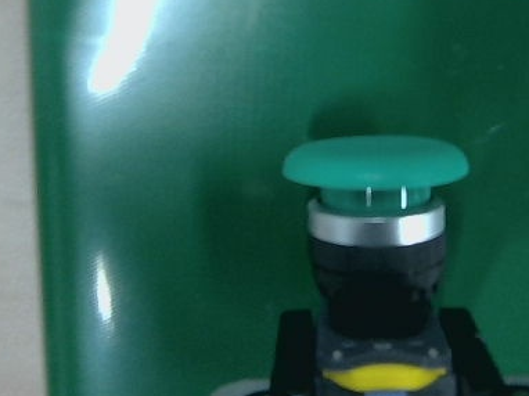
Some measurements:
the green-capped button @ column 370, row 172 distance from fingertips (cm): 5.2
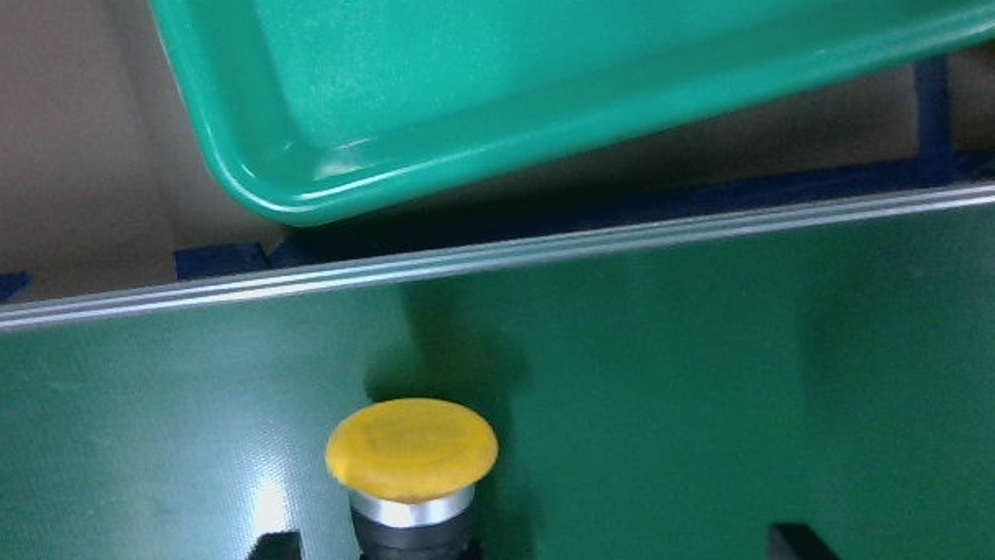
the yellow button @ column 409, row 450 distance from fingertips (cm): 3.3
